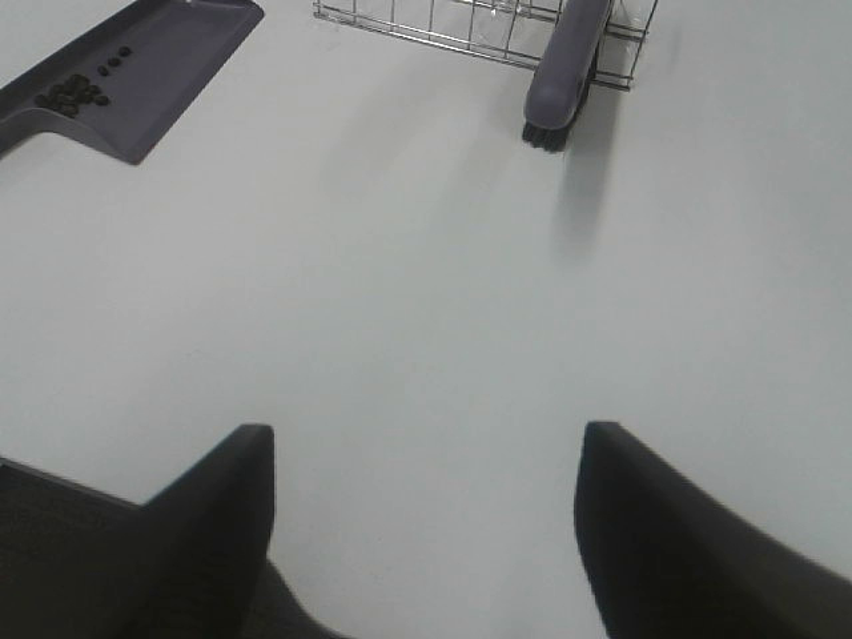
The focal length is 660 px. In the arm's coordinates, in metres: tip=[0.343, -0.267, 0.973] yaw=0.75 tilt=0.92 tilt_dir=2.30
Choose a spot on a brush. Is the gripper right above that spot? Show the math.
Brush: at (566, 73)
Going straight down, the gripper lands at: (399, 624)
Error right in the image ≈ 0.096 m
Error up in the image ≈ 0.293 m
Image right, in the arm's axes = (cos(yaw), sin(yaw)) = (cos(0.75), sin(0.75)) = (0.732, 0.682)
Image up, in the arm's axes = (-sin(yaw), cos(yaw)) = (-0.682, 0.732)
Move = error right · image right + error up · image up = 0.096 · (0.732, 0.682) + 0.293 · (-0.682, 0.732) = (-0.130, 0.280) m
New position = tip + move = (0.343, -0.267) + (-0.130, 0.280) = (0.213, 0.013) m
Distance to move = √((-0.130)² + 0.280²) = 0.309 m
Lined up (within 0.02 m)? 0.309 ≥ 0.02, so no
